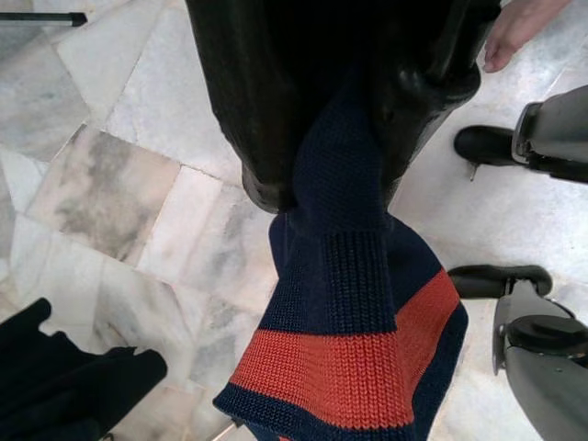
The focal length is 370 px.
Q1. How far is the surface at (294, 115) to the surface at (163, 275)? Answer in a sentence.
A1. The distance is about 87.9 cm.

Q2. What's the depth of the surface at (186, 256) in this frame? Tell me briefly.
A2. Maybe 84.9 cm.

Q3. Measure the straight-line distance from the surface at (313, 205) to the surface at (186, 256). Tell me briefly.
A3. 83.0 cm

